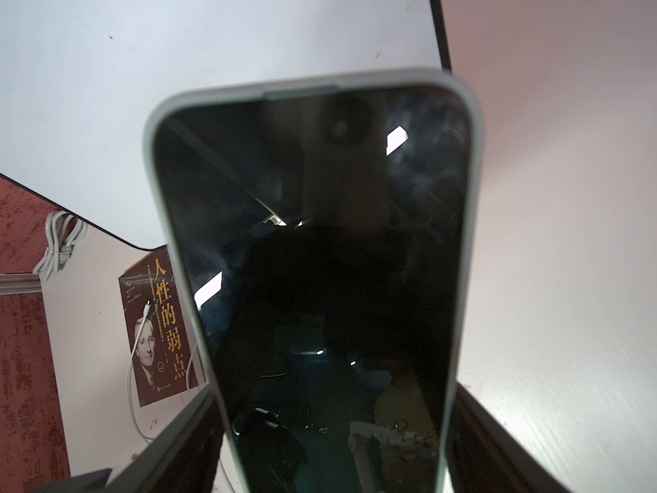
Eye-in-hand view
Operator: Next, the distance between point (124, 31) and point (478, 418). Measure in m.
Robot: 0.256 metres.
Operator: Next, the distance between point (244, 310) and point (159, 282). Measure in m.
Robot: 0.440 metres.
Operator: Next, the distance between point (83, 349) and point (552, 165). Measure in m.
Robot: 0.810 metres.
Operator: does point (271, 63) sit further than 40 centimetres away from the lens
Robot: No.
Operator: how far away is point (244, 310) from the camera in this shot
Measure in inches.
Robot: 3.1 inches.
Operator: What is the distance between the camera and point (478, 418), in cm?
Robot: 7.8 centimetres.
